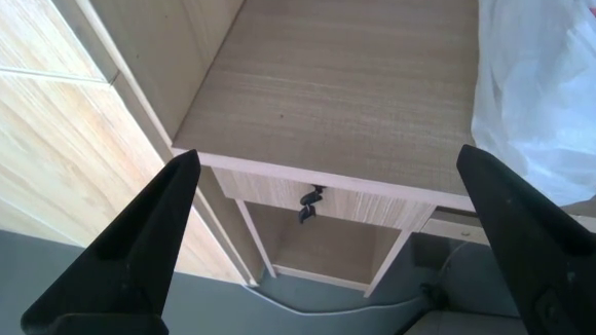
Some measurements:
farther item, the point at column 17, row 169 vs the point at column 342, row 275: the point at column 342, row 275
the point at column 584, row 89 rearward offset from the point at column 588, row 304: 19.2 cm
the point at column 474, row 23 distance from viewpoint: 49.7 cm
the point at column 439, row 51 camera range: 46.5 cm
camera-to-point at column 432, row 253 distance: 100.9 cm
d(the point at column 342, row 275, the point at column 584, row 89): 71.4 cm
